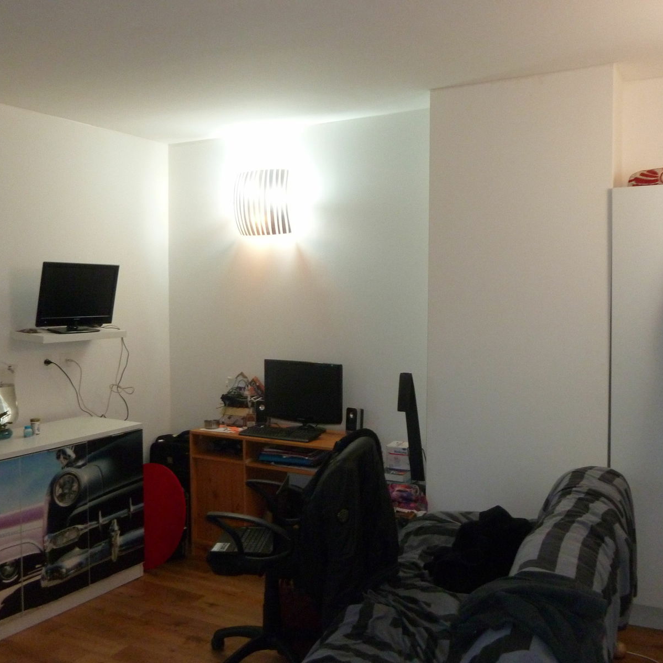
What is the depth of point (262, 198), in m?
4.175
